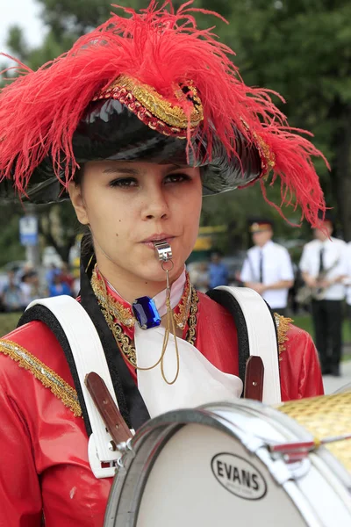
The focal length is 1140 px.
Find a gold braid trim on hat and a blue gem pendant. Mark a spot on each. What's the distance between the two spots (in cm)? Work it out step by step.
Gold braid trim on hat: at (155, 105), depth ≈ 130.6 cm
Blue gem pendant: at (146, 313), depth ≈ 142.1 cm
Gap across the image ≈ 24.3 cm
Depth gap = 142.1 − 130.6 = 11.5 cm
Straight-line distance = √(gap across the image² + depth gap²) = √(24.3² + 11.5²) = 26.9 cm
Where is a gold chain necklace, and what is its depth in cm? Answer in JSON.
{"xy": [118, 328], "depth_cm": 144.3}
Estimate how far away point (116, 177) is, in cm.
137.4
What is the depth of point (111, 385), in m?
1.352
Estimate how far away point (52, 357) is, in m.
1.388
